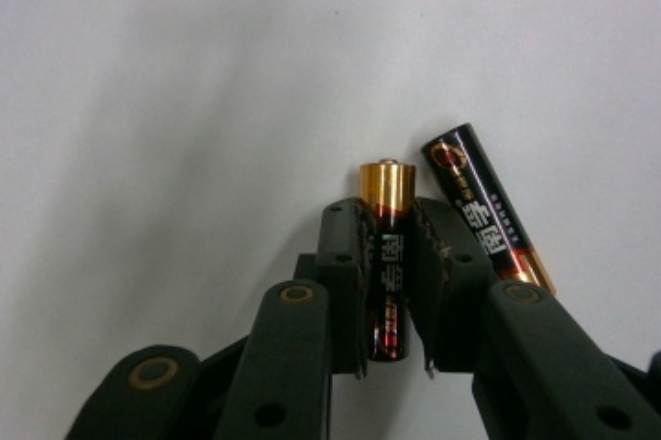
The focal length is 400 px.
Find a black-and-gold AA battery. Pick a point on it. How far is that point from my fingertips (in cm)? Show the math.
Where the fingertips would meet: at (382, 246), depth ≈ 11.4 cm
Black-and-gold AA battery: at (384, 176), depth ≈ 8.7 cm
Ahead = object depth - fingertip depth = 8.7 - 11.4 = -2.7 cm
Right of the fingertips ≈ -0.2 cm
Down from the fingertips ≈ -1.7 cm
Total distance = √(ahead² + right² + down²) = √((-2.7)² + (-0.2)² + (-1.7)²) = 3.2 cm
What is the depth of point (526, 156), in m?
0.109
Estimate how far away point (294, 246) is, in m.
0.111
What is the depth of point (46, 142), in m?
0.110
